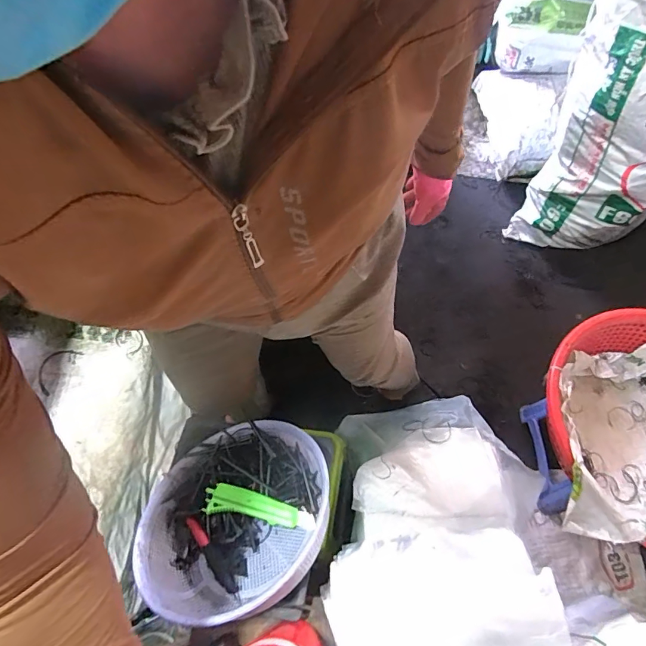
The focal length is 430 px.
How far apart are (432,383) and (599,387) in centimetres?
44.4

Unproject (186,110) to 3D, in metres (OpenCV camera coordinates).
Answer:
(-0.053, -0.087, 0.185)

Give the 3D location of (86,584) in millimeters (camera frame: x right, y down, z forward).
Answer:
(-161, 184, 334)

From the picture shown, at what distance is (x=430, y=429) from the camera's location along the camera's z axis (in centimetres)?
90.8

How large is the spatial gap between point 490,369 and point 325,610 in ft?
2.79

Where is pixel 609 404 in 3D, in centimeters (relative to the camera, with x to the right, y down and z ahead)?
(66.9, 18.9, 90.3)

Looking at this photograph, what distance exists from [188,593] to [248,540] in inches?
3.62

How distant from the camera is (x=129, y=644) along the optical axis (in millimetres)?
363

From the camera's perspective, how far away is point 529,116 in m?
1.40

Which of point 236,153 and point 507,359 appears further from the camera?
point 507,359

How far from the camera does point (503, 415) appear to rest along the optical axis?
46.13 inches

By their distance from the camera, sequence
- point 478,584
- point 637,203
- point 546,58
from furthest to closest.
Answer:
point 546,58 > point 637,203 > point 478,584

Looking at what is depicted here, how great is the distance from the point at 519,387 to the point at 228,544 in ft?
3.00

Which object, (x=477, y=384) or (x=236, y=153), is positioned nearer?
(x=236, y=153)

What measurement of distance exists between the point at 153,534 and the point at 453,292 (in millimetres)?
1103

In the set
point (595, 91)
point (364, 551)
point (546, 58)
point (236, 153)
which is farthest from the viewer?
point (546, 58)

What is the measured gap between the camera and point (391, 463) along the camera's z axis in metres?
0.86

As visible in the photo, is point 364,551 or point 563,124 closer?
point 364,551

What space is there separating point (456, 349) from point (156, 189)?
1.24 meters

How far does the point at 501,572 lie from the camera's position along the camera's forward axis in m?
0.58

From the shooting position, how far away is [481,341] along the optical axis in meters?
1.30

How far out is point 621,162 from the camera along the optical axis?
102.7 cm

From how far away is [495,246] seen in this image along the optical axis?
1.46m
